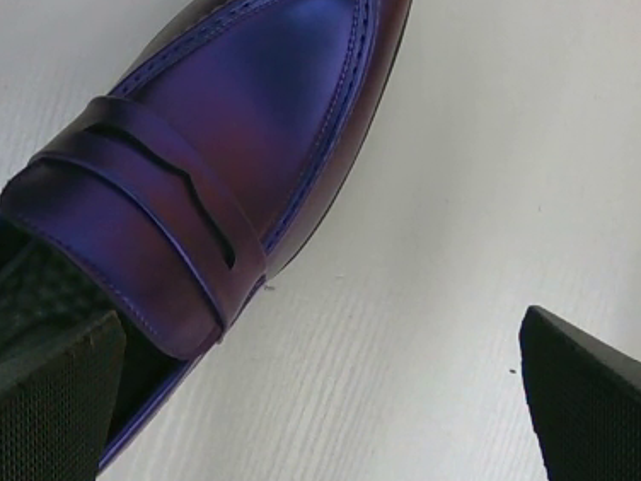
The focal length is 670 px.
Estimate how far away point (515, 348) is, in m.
0.33
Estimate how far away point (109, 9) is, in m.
0.28
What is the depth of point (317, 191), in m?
0.26
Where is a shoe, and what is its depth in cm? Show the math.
Location: (195, 176)
Edges: (69, 126), (254, 293)
Apparent size = √((254 - 69)² + (293 - 126)²) = 249 px
Real size ≈ 8.4 cm
Distance = focal length × real size / apparent size = 670 × 8.4 / 249 = 22.6 cm
